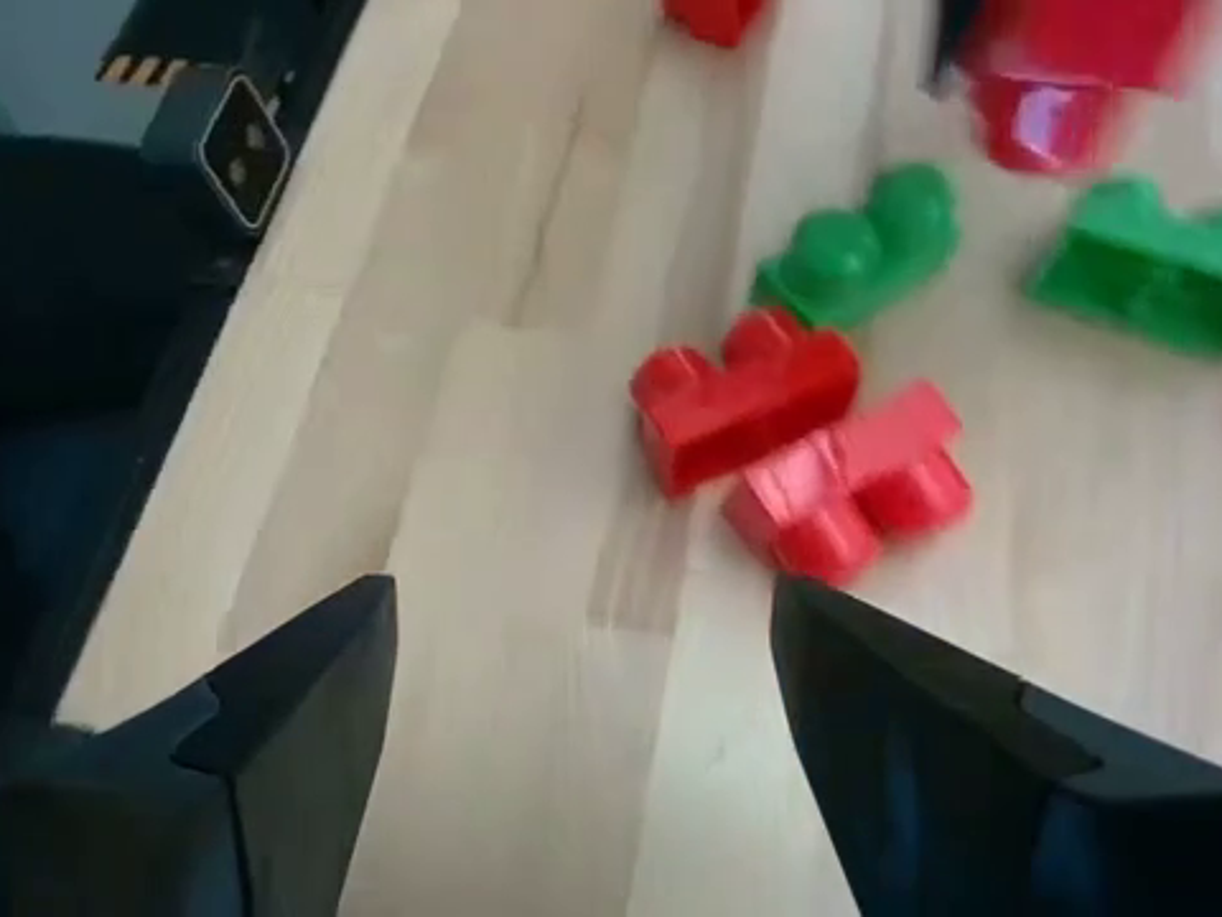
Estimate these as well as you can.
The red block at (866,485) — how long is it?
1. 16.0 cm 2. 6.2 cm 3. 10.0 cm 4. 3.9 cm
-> 2. 6.2 cm
